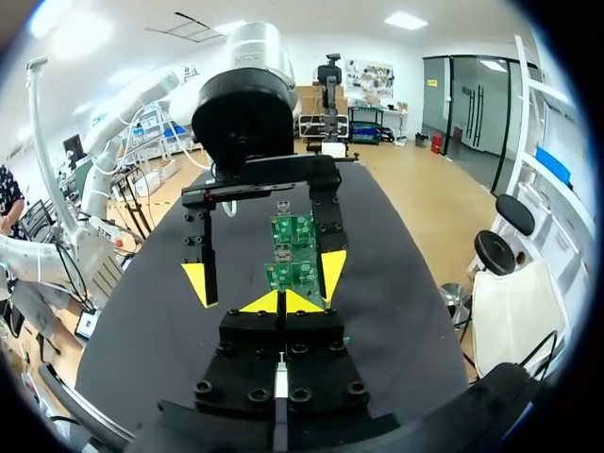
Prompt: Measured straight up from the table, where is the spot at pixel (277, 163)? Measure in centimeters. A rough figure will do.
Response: 23 cm.

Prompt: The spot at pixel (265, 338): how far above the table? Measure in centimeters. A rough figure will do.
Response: 19 cm.

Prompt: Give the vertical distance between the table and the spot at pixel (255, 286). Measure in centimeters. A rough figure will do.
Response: 0 cm.

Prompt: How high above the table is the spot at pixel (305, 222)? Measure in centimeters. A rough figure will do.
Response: 13 cm.

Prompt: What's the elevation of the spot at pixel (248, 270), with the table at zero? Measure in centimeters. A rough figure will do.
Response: 0 cm.

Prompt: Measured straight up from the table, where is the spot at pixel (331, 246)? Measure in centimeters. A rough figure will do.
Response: 18 cm.

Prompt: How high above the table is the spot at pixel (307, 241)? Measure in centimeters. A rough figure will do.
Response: 10 cm.

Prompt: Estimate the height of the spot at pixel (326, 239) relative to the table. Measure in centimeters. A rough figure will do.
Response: 18 cm.

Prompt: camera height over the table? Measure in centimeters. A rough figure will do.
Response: 28 cm.

